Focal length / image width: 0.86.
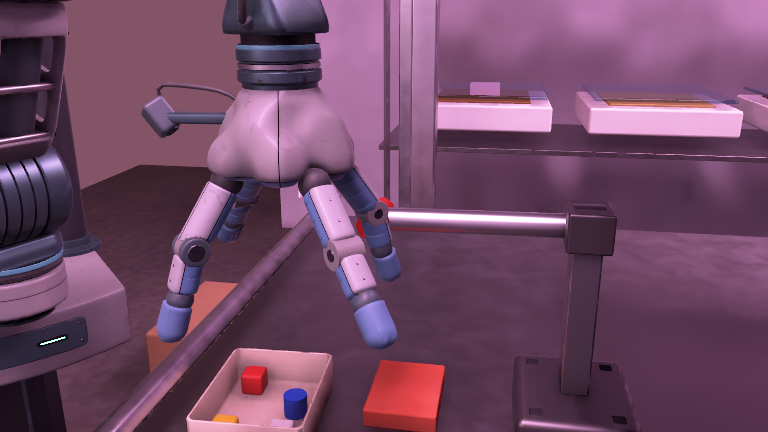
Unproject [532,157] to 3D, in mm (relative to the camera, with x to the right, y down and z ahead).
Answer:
(746, -294, 3320)

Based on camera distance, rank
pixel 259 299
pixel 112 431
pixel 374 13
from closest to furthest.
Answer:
pixel 112 431 < pixel 259 299 < pixel 374 13

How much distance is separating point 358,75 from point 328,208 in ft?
9.84

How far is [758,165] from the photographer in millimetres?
3144

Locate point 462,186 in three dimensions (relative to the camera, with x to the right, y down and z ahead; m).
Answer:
(0.407, -0.153, 3.427)

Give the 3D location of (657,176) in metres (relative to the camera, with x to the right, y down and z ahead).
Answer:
(1.341, -0.194, 3.240)

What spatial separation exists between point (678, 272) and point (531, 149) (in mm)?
1152

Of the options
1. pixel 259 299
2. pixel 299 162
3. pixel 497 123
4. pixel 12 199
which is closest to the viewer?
pixel 299 162

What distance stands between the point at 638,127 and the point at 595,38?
1.07 meters

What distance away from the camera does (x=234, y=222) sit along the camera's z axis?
0.58m

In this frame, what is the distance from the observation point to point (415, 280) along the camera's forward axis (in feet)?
3.63

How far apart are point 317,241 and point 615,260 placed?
558mm

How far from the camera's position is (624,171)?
10.699 ft

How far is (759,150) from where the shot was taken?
2221mm

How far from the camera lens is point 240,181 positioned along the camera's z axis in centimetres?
46.3

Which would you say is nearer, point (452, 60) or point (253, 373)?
point (253, 373)

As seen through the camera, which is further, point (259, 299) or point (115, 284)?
point (259, 299)

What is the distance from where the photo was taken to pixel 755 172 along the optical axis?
3155 mm

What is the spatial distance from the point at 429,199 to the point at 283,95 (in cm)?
90.5

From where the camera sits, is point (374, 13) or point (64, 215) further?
point (374, 13)

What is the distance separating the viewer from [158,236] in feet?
11.59

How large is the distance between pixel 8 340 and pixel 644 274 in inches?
37.65

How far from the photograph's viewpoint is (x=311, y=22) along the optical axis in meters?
0.45
